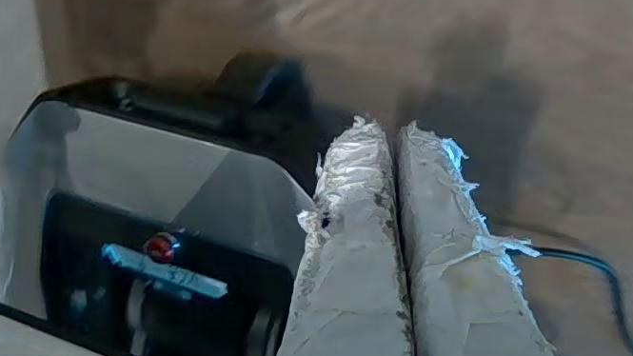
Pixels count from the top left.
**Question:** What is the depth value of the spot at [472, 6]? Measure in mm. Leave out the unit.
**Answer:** 601

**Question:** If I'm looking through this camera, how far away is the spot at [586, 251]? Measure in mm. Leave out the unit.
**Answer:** 664

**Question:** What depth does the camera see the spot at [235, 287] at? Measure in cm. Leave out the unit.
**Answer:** 55.7

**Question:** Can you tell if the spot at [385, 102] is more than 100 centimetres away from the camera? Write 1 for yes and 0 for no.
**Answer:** 0

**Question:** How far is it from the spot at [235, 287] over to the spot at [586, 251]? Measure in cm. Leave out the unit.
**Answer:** 38.4

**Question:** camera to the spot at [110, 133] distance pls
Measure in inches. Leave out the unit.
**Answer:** 21.2

